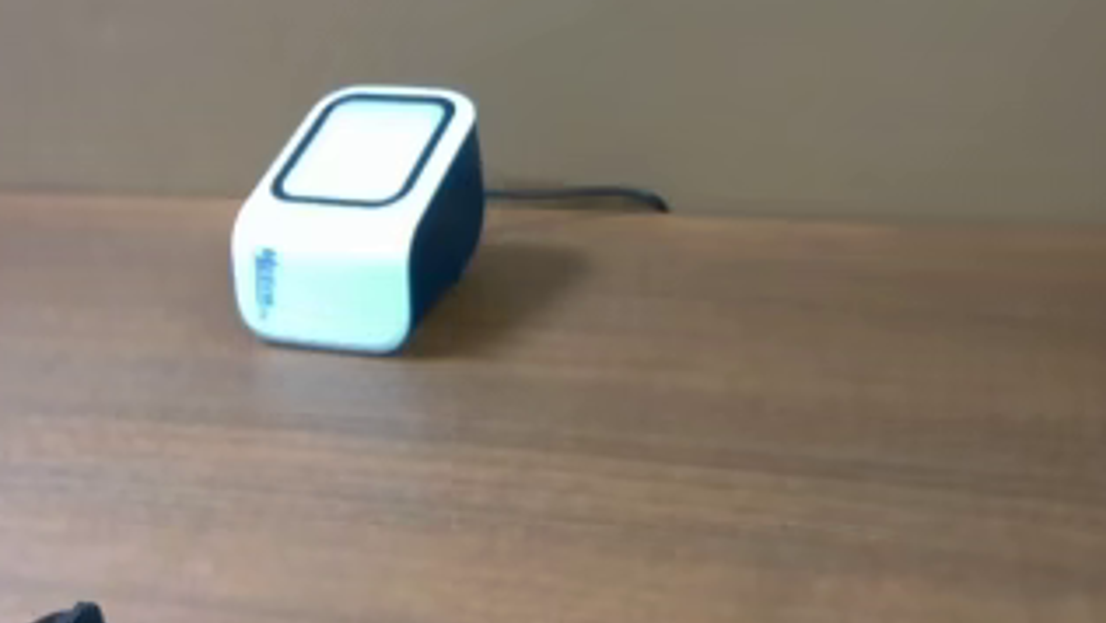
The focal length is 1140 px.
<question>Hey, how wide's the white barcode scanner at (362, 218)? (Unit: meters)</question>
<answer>0.109 meters</answer>
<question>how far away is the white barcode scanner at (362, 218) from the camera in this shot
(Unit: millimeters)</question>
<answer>499 millimeters</answer>
